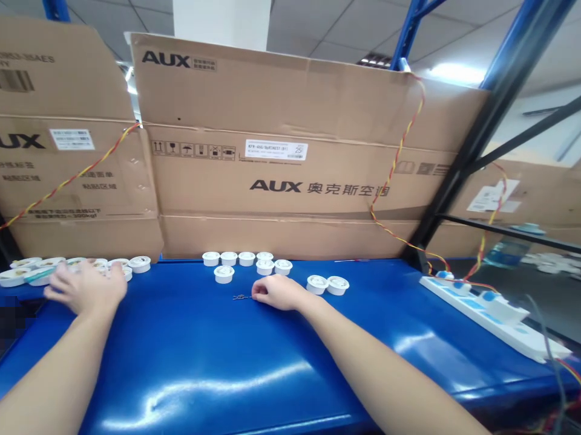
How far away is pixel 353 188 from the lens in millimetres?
545

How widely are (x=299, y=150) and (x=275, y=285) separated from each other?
15.59 inches

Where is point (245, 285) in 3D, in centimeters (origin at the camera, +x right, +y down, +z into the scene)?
(-11.1, 22.0, 45.4)

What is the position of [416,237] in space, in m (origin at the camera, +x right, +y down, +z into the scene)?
(0.400, 0.086, 0.711)

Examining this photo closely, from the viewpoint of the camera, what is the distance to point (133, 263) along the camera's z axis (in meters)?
0.428

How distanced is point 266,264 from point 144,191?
15.30 inches

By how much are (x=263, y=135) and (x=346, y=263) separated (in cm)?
58.3

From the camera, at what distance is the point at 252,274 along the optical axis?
510 mm

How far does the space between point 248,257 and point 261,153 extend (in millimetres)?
368

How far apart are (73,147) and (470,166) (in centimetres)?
94.9

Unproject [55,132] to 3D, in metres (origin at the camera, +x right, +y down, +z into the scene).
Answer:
(-0.459, -0.222, 0.303)

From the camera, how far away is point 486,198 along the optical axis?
2.399 feet

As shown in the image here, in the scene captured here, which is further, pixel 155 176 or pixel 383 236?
pixel 383 236

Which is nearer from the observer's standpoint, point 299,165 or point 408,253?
point 299,165

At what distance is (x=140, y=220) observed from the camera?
1.386ft

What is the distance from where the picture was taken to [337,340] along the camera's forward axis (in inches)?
11.88

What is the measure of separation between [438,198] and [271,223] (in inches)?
19.53

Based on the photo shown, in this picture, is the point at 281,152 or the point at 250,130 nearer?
the point at 250,130

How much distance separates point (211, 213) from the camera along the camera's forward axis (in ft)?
1.572

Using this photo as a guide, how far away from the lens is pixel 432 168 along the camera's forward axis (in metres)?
0.603

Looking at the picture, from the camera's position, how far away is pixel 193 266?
1.668ft
